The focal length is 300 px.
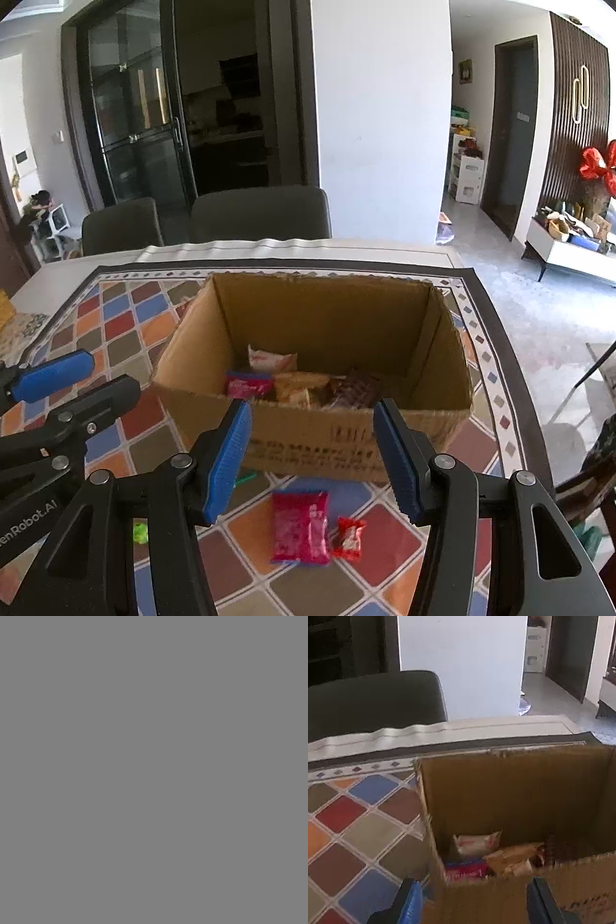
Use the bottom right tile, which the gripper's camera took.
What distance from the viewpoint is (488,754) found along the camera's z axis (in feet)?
0.97

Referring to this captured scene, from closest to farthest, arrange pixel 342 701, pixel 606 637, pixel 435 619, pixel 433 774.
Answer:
1. pixel 433 774
2. pixel 342 701
3. pixel 435 619
4. pixel 606 637

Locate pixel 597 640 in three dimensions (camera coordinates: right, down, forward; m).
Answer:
(1.213, -1.235, 2.392)

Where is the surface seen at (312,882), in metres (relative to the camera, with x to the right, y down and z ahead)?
(-0.196, 0.139, 0.335)

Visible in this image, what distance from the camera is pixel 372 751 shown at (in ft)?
1.95

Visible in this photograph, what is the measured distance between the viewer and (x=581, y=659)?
9.365 ft

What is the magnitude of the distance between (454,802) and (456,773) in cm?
3.6

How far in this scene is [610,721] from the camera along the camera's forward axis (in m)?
2.50

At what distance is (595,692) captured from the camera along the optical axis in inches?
100.88

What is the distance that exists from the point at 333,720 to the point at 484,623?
931mm

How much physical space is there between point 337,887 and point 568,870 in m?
0.28

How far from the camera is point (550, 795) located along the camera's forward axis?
33.9cm

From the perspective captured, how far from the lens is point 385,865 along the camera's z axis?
36.2 centimetres

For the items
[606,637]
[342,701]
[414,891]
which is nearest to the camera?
[414,891]

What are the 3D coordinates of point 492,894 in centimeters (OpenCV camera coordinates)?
(1.9, 7.9, 17.9)

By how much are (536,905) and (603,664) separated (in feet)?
9.15

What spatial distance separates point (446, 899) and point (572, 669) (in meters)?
3.39

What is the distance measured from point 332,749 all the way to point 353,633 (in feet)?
3.46

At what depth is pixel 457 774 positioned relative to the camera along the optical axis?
0.978 ft

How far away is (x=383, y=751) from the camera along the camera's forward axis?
1.950 ft

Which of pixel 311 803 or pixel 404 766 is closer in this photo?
pixel 311 803

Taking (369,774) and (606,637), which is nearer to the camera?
(369,774)

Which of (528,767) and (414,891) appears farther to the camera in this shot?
(528,767)
